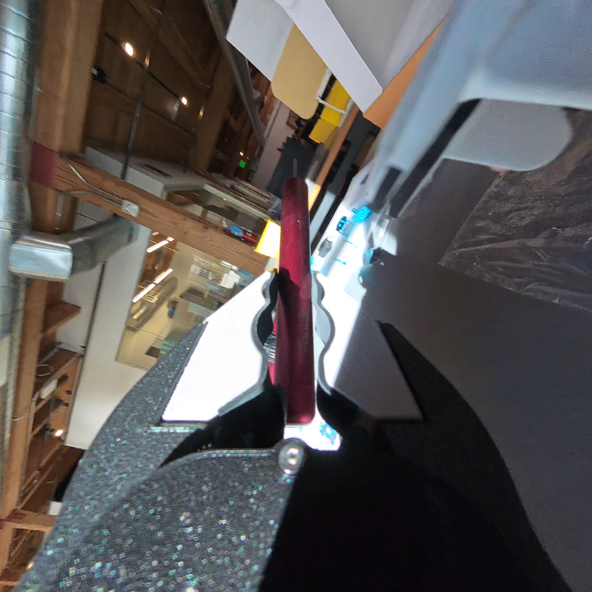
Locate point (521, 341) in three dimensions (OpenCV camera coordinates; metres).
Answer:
(0.162, 0.032, 0.178)

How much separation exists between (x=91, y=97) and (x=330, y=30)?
12.493ft

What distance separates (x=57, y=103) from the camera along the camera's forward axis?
207.8 cm

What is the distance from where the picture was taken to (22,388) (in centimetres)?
334.3

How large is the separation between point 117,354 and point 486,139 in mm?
6059

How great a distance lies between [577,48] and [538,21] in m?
0.012

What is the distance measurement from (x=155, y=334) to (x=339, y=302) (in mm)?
5592

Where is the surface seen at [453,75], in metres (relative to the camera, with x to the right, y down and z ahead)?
(0.043, -0.060, 0.068)

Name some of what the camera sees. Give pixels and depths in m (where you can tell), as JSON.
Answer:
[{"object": "dark mat", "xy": [448, 336], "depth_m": 0.234}, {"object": "clear plastic sheet", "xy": [528, 249]}, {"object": "red screwdriver", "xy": [294, 243], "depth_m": 0.147}, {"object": "white box", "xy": [480, 80], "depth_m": 0.068}]

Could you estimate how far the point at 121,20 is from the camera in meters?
3.132

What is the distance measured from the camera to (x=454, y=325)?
23.2 cm

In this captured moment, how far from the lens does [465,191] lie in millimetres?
288

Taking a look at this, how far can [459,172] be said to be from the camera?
0.310 m

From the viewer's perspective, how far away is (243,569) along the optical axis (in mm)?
38

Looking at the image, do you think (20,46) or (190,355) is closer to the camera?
(190,355)

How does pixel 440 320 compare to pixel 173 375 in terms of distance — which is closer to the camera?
pixel 173 375

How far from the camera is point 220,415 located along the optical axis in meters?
0.063

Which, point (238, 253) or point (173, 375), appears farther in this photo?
point (238, 253)
